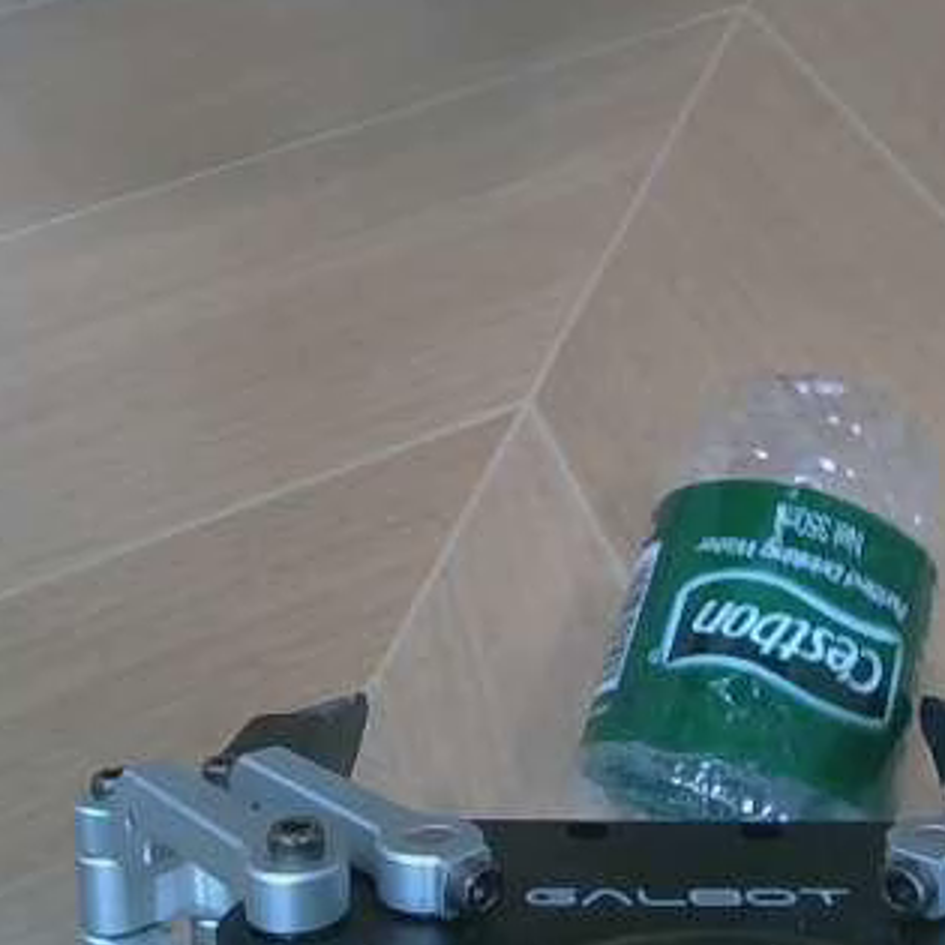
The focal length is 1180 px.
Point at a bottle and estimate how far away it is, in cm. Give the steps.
Pixel: (760, 673)
Endpoints: (633, 571), (922, 640)
Span in the image = √((922 - 633)² + (640 - 571)²) = 297 px
Physical span ≈ 5.5 cm
Distance = focal length · physical span / span in the image = 1180 · 5.5 / 297 = 21.9 cm
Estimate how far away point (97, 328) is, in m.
0.349
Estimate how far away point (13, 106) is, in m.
0.423
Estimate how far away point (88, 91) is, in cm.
42.5
